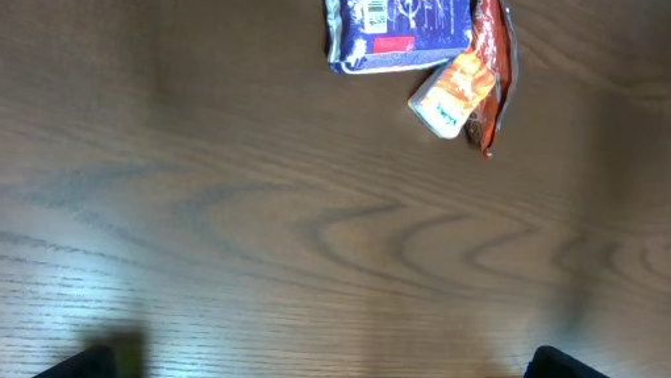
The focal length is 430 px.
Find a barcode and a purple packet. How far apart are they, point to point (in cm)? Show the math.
Barcode: at (371, 19), depth: about 33.7 cm
Purple packet: at (400, 20), depth: about 34.7 cm
Gap across the image: about 2.5 cm
Depth gap = 34.7 - 33.7 = 1.0 cm
Straight-line distance = sqrt(gap across the image^2 + depth gap^2) = sqrt(2.5^2 + 1.0^2) = 2.7 cm
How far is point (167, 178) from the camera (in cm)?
34.2
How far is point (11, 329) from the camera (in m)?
0.311
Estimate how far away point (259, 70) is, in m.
0.361
